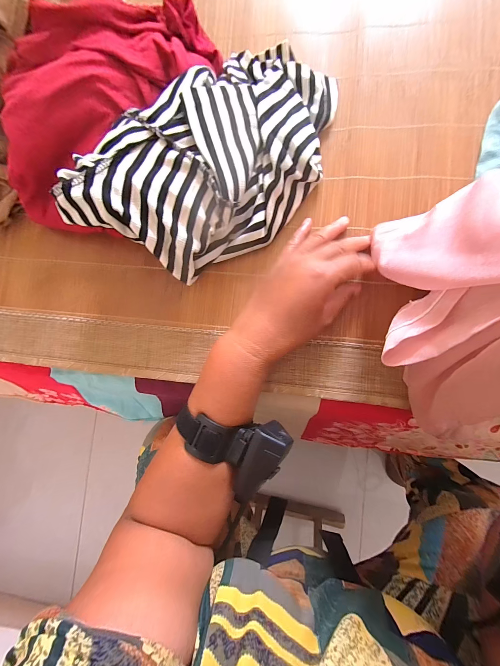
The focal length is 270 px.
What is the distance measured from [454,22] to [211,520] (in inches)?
22.26

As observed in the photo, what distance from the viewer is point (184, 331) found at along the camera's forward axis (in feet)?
0.990

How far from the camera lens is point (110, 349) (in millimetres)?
307

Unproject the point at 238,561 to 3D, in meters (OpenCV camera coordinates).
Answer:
(-0.011, 0.222, 0.258)

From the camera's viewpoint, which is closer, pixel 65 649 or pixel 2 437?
pixel 65 649

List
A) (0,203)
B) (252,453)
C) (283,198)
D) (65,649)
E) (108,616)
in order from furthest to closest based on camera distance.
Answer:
(0,203) > (283,198) > (252,453) > (108,616) > (65,649)

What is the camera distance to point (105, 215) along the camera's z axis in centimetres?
22.1

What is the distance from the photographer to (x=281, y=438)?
0.233 meters

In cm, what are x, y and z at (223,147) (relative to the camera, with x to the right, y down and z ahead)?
(-2.4, -17.1, 24.5)

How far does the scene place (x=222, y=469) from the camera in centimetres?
24.2

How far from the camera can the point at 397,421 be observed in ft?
0.991

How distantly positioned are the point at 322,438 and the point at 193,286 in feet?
1.012

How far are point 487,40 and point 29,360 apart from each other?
60.8 centimetres

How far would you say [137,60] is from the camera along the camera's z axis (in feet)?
0.834

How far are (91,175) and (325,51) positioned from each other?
30.4 cm

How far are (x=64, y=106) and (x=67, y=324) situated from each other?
0.216 metres

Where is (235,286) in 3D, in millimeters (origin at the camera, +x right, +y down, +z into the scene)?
(-16, -53, 300)

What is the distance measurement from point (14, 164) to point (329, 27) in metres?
0.374

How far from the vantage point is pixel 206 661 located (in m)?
0.164

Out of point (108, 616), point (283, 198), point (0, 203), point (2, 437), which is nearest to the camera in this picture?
point (108, 616)

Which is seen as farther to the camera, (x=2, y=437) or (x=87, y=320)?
(x=2, y=437)

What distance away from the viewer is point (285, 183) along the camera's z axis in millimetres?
273

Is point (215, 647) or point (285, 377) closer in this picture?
point (215, 647)
